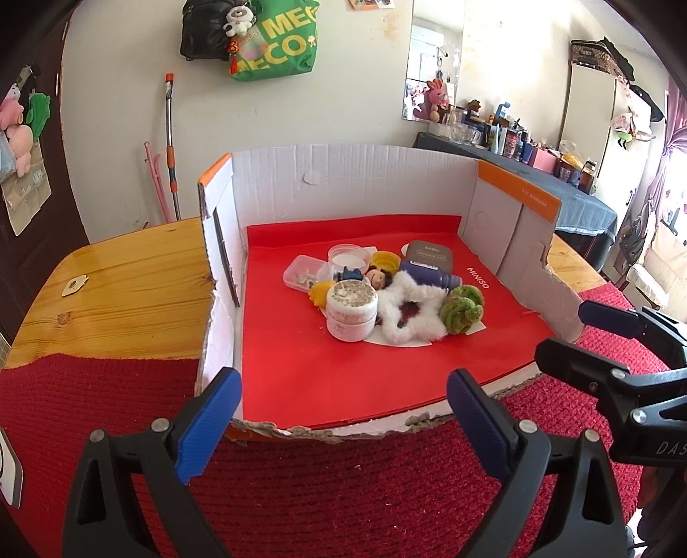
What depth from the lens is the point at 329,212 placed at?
264 millimetres

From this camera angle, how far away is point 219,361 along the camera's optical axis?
5.31 inches

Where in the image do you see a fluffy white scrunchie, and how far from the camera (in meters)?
[412,313], 0.195 meters

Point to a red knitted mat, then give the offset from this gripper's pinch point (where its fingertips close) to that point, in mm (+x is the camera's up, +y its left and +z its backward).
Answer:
[344,494], offset (-70, 0, 19)

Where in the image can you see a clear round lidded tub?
(349, 256)

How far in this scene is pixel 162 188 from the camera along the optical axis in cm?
92.1

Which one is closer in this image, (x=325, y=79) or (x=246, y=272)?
(x=246, y=272)

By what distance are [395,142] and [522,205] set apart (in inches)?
43.04

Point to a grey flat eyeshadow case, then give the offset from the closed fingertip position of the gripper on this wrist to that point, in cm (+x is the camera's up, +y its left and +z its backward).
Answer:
(430, 256), offset (7.5, -8.3, -11.3)

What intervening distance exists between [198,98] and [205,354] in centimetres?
119.2

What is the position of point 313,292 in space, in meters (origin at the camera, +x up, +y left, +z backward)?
(0.004, 0.024, -0.206)

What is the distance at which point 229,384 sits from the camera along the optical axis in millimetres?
97

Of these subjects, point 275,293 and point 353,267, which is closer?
point 275,293

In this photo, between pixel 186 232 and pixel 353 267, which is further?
pixel 186 232

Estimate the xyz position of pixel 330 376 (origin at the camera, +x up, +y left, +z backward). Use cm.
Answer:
(-5.0, 0.8, -16.2)

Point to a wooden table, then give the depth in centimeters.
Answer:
(129, 283), 23.0 centimeters

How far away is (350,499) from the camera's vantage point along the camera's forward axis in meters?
0.11

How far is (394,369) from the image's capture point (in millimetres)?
168

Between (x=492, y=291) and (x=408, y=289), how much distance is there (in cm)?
10.2

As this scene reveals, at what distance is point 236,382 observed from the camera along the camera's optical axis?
0.341 feet

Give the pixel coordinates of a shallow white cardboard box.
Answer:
[352, 180]

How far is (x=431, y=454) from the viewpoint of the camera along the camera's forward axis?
0.13 meters
